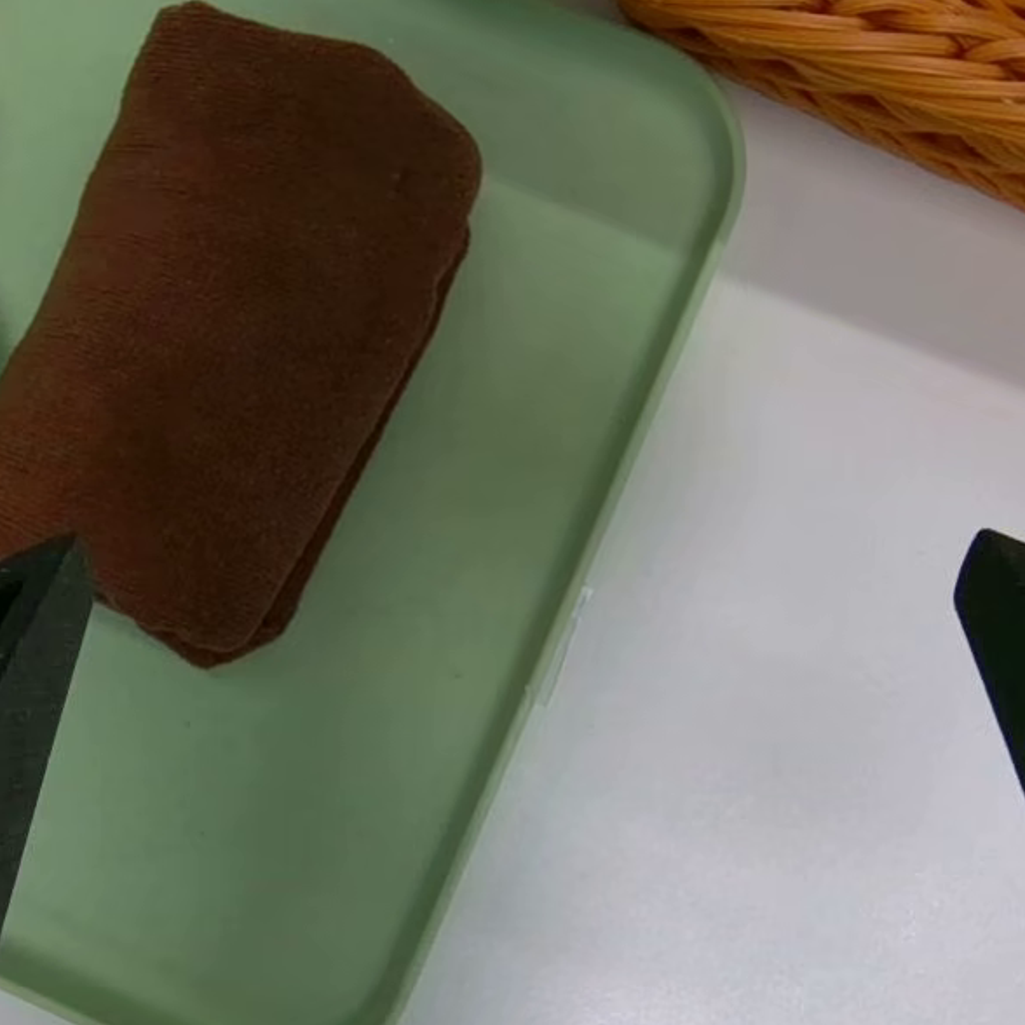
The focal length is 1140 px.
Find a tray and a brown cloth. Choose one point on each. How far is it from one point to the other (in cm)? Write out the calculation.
Tray: pixel (269, 787), depth: about 27.5 cm
Brown cloth: pixel (176, 429), depth: about 22.5 cm
Gap across the image: about 7.9 cm
Depth gap = 27.5 - 22.5 = 5.0 cm
Straight-line distance = sqrt(gap across the image^2 + depth gap^2) = sqrt(7.9^2 + 5.0^2) = 9.3 cm
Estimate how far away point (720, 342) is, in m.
0.281
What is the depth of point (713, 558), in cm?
27.7
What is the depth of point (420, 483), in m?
0.279
